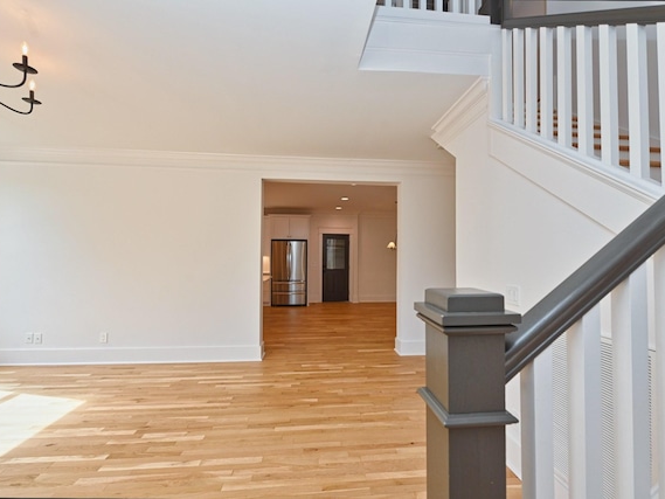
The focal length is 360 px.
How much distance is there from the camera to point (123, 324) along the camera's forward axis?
4.05 metres

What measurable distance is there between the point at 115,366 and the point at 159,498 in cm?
258

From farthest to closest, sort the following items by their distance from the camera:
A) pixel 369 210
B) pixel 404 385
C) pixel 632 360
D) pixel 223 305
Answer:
1. pixel 369 210
2. pixel 223 305
3. pixel 404 385
4. pixel 632 360

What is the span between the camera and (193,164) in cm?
412

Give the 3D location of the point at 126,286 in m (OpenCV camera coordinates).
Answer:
(-2.32, 0.42, 4.06)

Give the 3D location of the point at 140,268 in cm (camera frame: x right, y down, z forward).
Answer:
(-218, 21, 408)

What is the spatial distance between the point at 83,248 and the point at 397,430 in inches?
150

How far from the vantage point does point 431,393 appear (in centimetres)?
71

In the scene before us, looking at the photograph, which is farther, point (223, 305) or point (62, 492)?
point (223, 305)

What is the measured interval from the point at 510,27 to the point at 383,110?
0.99 meters

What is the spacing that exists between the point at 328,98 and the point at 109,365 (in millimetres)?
3654

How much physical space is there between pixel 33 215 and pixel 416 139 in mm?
4208

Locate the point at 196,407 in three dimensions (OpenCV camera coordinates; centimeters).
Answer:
(-109, 128, 290)

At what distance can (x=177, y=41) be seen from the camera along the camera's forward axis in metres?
1.98

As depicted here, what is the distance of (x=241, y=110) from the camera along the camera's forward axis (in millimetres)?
2893

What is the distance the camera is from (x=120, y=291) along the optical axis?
4057 millimetres

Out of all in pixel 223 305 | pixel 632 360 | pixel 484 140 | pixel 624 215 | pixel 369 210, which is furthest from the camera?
pixel 369 210

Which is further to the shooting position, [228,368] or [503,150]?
[228,368]

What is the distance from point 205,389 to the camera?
327 cm

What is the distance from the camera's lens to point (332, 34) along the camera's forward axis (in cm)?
193

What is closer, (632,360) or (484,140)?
(632,360)

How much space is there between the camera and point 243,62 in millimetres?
2185

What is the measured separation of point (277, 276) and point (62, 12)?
284 inches
